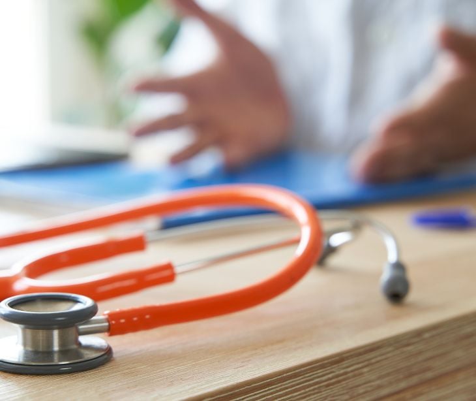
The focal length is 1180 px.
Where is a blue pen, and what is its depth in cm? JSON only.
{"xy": [445, 219], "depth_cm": 102.3}
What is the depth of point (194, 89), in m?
1.433
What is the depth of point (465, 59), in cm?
130.8
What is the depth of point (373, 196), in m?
1.169
